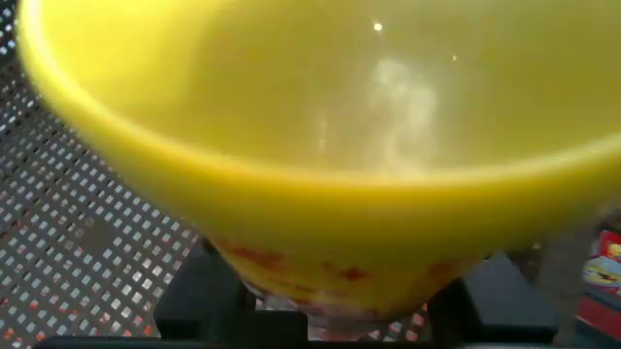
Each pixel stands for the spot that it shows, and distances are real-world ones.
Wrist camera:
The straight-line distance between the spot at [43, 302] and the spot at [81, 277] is 32mm.
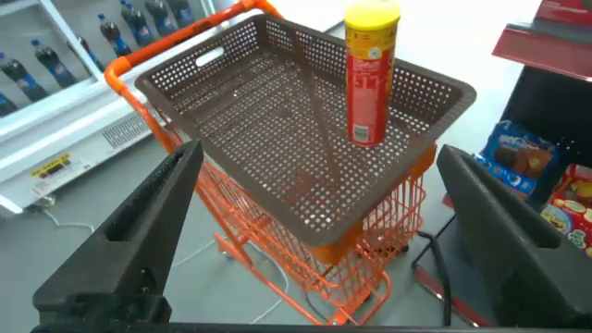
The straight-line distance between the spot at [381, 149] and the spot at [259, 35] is 419mm.
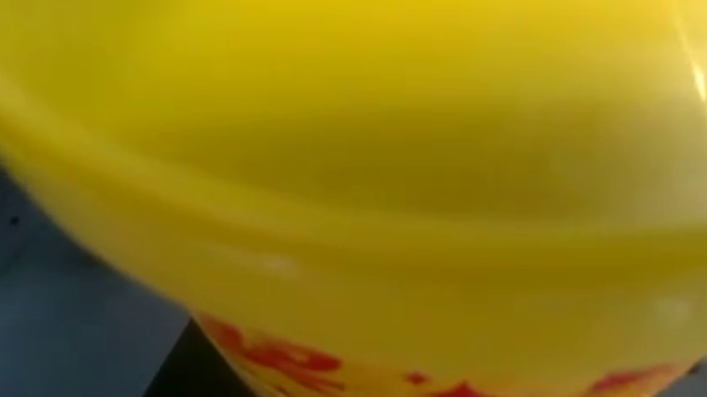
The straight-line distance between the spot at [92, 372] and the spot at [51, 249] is 85mm.
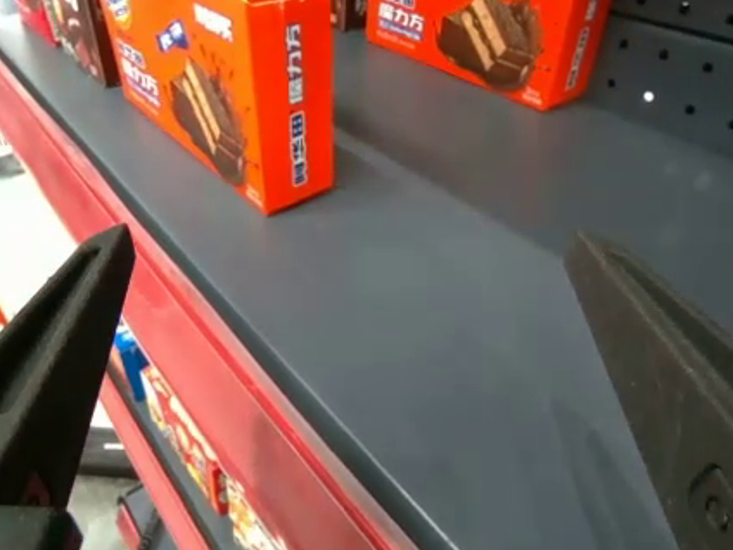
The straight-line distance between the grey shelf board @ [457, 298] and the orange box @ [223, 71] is 148mm.
